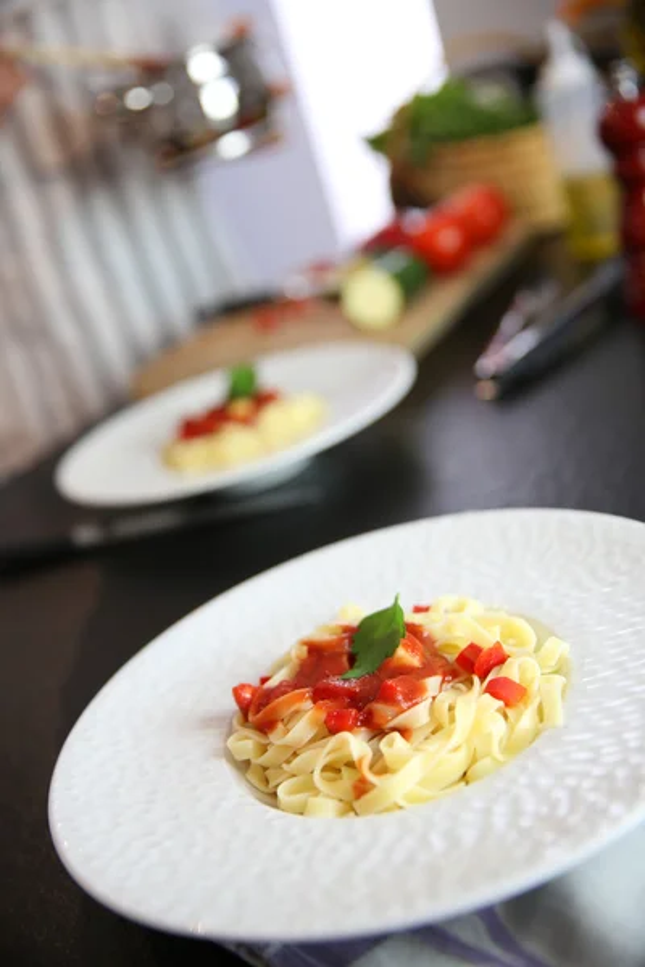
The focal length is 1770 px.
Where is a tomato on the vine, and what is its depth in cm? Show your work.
Pixel: (441, 242)
Endpoints: (423, 221), (461, 268)
Apparent span = √((461 − 423)² + (268 − 221)²) = 60 px
True span ≈ 6.4 cm
Depth = focal length × true span / apparent span = 1770 × 6.4 / 60 = 188.8 cm
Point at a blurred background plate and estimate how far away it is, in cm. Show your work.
Pixel: (155, 421)
Endpoints: (58, 485), (413, 363)
Apparent span = √((413 − 58)² + (485 − 363)²) = 375 px
True span ≈ 31.9 cm
Depth = focal length × true span / apparent span = 1770 × 31.9 / 375 = 150.6 cm
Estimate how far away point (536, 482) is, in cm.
130.8
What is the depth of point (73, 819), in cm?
102.5
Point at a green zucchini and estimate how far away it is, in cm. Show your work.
Pixel: (381, 289)
Endpoints: (347, 318), (418, 258)
Apparent span = √((418 − 347)² + (318 − 258)²) = 93 px
True span ≈ 9.3 cm
Depth = focal length × true span / apparent span = 1770 × 9.3 / 93 = 177.0 cm
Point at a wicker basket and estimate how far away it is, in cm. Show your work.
Pixel: (495, 168)
Endpoints: (394, 163), (558, 181)
Apparent span = √((558 − 394)² + (181 − 163)²) = 165 px
True span ≈ 19.2 cm
Depth = focal length × true span / apparent span = 1770 × 19.2 / 165 = 206.0 cm
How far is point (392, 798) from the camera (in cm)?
100.7
